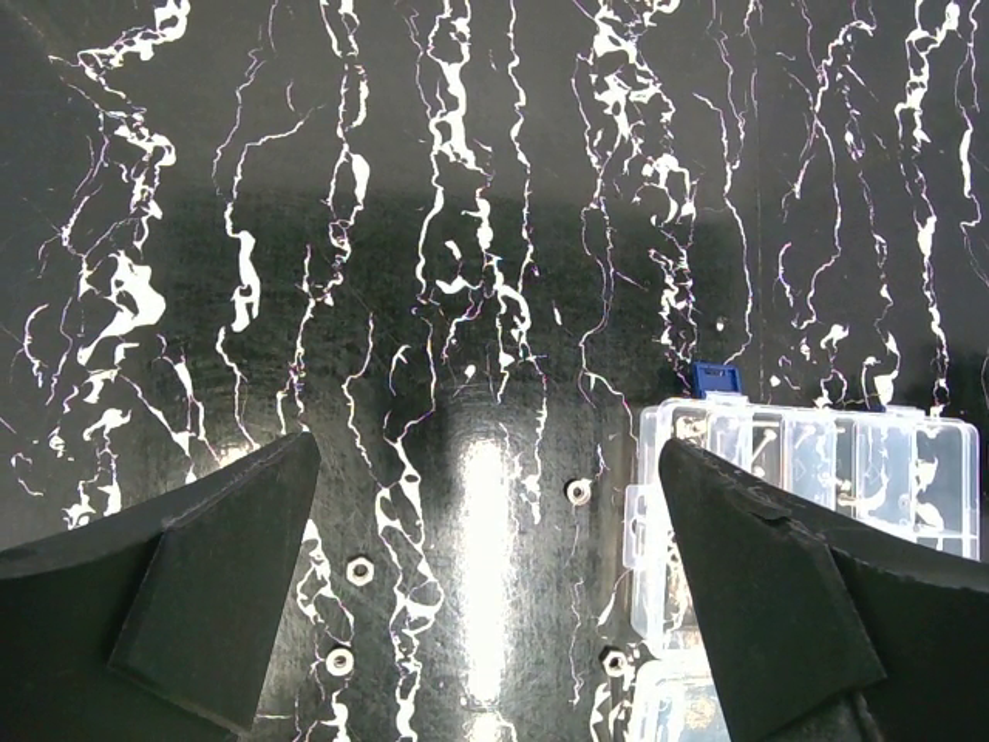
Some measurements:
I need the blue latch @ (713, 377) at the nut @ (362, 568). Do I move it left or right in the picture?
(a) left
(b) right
(a) left

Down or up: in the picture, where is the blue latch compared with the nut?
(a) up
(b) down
(a) up

